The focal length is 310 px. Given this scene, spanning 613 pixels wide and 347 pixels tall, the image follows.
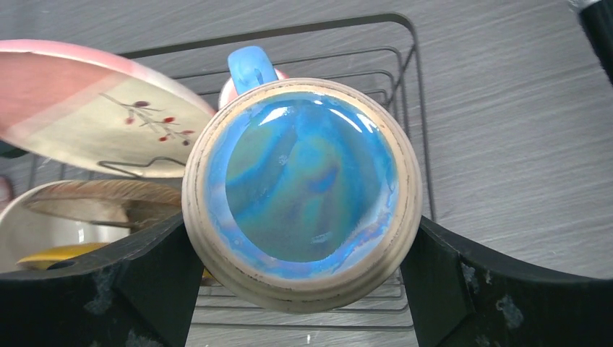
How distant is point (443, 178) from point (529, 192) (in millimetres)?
80

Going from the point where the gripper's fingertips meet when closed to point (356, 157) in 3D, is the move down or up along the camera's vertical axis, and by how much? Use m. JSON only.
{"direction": "up", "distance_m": 0.022}

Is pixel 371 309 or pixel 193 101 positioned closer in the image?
pixel 193 101

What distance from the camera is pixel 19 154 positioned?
0.434 metres

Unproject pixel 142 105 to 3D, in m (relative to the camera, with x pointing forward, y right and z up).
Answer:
(0.243, -0.130, 0.054)

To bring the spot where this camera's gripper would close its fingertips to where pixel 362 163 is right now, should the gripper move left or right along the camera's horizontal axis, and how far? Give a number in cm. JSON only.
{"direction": "right", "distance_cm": 2.1}

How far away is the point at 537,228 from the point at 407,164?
0.272 m

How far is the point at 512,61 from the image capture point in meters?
0.333

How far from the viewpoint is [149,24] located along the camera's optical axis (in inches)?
17.50

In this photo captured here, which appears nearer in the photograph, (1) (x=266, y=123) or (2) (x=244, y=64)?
(1) (x=266, y=123)

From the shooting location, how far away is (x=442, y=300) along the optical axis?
9.4 centimetres

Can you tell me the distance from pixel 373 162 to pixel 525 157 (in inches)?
11.16

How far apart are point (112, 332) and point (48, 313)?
2.1 centimetres

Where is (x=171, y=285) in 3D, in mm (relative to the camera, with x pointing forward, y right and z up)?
(101, -45, -36)

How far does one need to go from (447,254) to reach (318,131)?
56 mm

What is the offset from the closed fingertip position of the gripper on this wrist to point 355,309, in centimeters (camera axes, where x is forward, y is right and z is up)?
(16.1, 5.0, -11.7)

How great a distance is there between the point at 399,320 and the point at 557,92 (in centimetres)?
28.2

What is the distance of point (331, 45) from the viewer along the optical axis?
38.0cm

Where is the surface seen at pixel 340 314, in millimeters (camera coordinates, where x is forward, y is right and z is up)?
(312, 32, -140)

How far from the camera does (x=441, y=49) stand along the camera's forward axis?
35.1 cm

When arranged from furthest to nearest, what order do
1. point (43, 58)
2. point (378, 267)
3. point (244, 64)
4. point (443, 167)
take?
1. point (443, 167)
2. point (43, 58)
3. point (244, 64)
4. point (378, 267)

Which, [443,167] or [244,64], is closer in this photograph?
[244,64]

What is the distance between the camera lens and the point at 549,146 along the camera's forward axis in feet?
1.009

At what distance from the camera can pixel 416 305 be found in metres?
0.115

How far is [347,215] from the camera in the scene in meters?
0.102

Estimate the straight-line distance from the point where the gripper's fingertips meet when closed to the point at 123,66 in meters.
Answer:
0.151

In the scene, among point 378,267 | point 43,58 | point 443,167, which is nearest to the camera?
point 378,267
